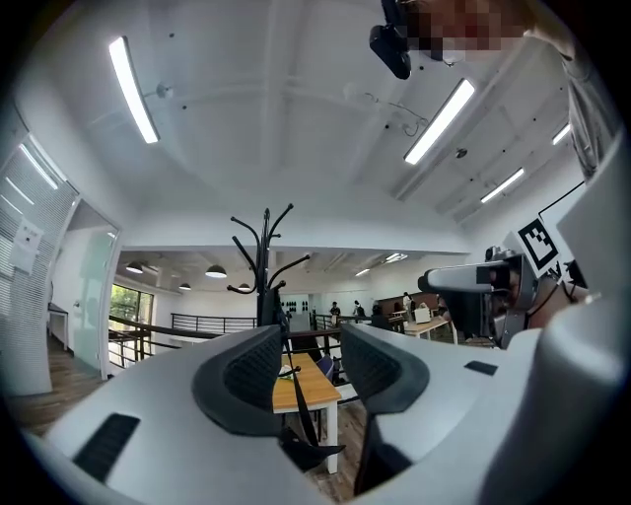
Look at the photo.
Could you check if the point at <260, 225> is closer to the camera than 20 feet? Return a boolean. true
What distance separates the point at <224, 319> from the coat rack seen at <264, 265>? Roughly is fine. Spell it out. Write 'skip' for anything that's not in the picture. twenty-one feet
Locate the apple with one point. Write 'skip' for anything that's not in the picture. skip
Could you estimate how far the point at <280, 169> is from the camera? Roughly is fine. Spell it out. eight feet
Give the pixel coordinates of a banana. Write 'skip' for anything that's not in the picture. skip
